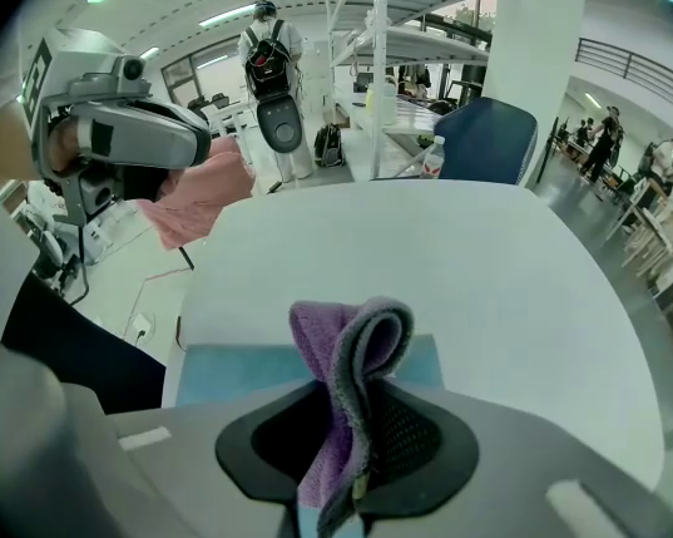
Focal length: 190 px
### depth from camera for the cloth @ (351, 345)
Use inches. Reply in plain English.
I'd say 3.7 inches.

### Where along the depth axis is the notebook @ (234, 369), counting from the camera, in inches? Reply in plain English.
Depth: 5.2 inches.

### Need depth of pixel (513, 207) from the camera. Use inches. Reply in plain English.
It's roughly 9.7 inches from the lens.

